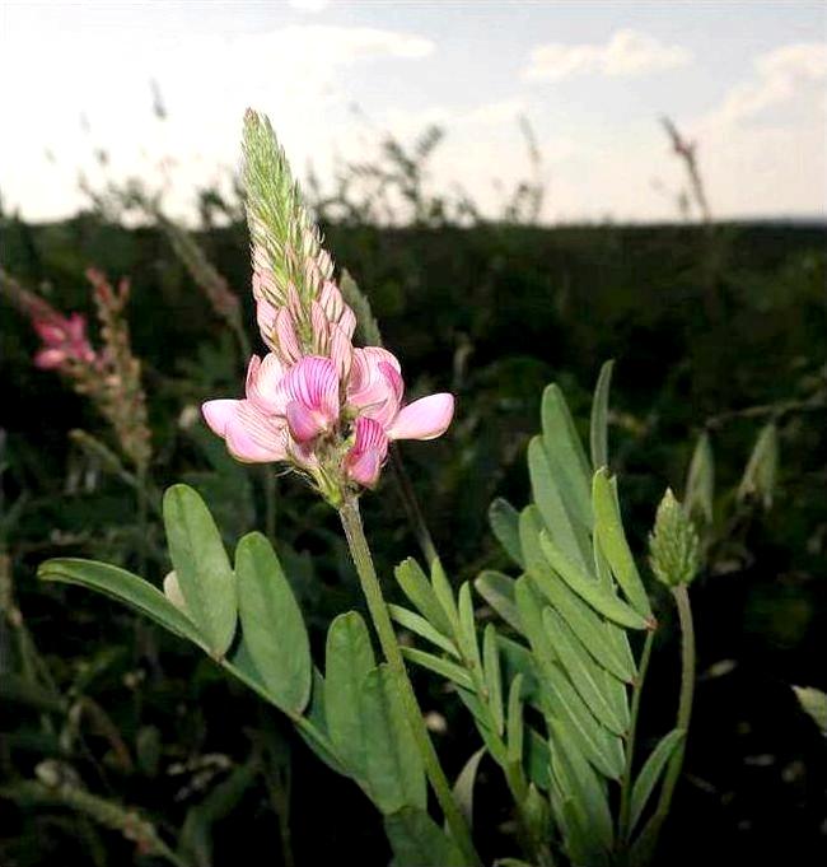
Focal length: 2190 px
distance from the plant stalk @ x=402, y=676 to the green stem @ x=683, y=702 is roughly 0.049 metres
The range from the camera to the green leaflet @ x=272, y=624 is 0.299 metres.
The green stem @ x=683, y=702 has a depth from the camera of 0.304 metres.
Given pixel x=556, y=448 and the plant stalk @ x=402, y=676, the farther one from the lens is pixel x=556, y=448.
The hairy flower bud @ x=673, y=544 and the green leaflet @ x=272, y=624 are 0.056 metres apart.
